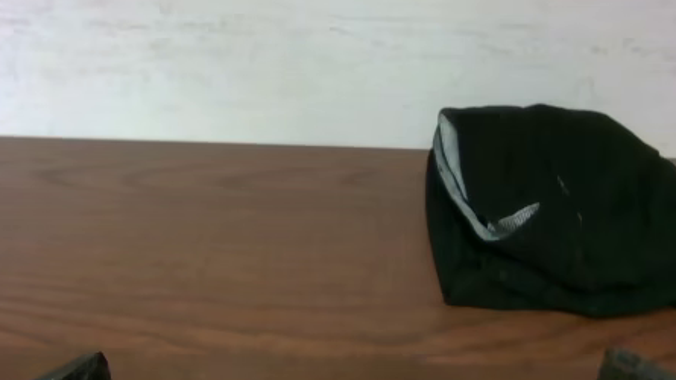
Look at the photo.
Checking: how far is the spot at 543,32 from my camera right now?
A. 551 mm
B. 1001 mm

A. 551 mm

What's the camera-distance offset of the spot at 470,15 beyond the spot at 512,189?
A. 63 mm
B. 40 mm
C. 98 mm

C. 98 mm

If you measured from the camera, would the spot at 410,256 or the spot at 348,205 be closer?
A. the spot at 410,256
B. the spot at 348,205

A. the spot at 410,256

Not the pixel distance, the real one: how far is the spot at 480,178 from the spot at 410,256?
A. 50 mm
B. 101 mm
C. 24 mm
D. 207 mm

B. 101 mm

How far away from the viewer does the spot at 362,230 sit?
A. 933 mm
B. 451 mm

B. 451 mm

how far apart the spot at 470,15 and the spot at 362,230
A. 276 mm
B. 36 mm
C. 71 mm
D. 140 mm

A. 276 mm

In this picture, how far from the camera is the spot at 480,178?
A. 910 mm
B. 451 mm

B. 451 mm

